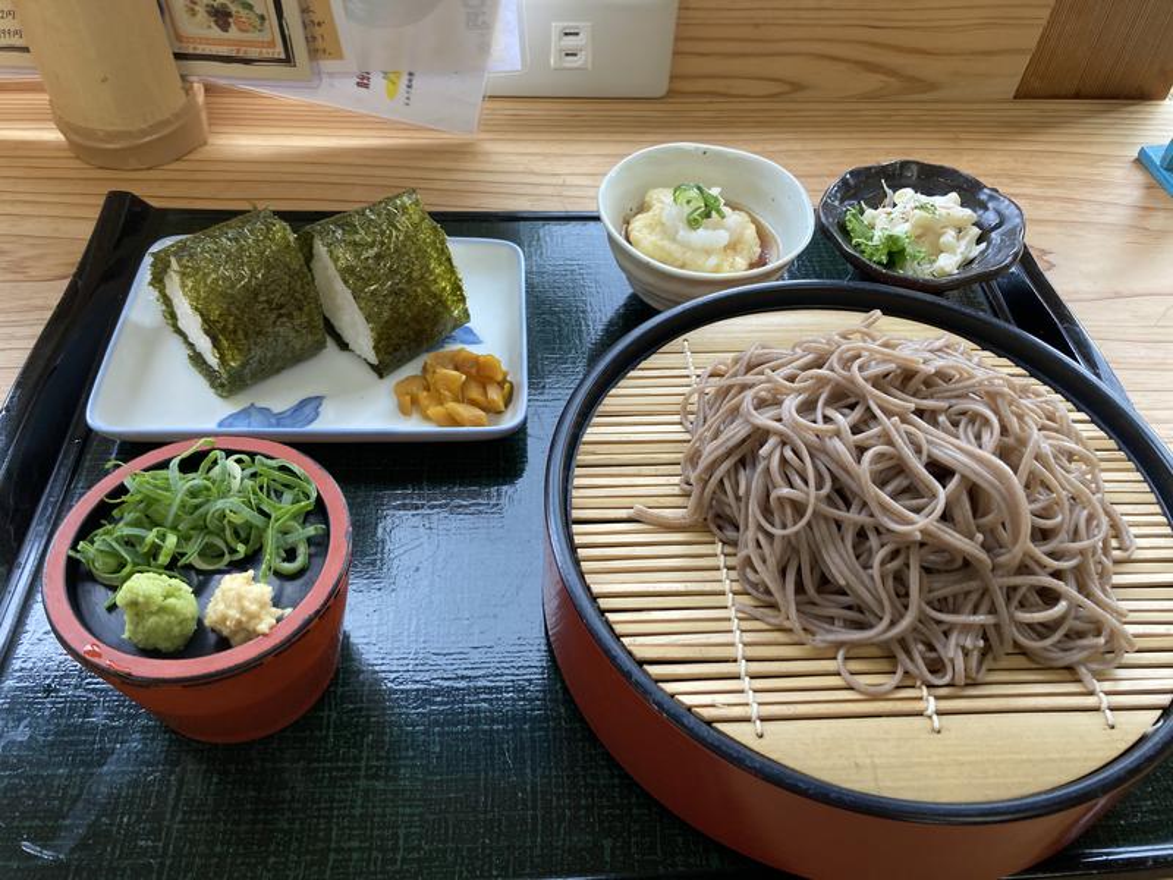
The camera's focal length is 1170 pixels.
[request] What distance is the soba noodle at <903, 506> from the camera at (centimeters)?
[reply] 40.9 cm
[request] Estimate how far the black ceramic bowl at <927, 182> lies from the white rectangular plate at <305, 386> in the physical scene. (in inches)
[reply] 13.4 in
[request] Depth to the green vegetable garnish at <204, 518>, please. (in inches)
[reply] 16.6 in
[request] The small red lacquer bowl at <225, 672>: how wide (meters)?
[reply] 0.104 m
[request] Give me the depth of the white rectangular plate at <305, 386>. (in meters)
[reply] 0.545 m
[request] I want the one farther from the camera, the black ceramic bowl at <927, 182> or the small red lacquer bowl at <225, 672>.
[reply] the black ceramic bowl
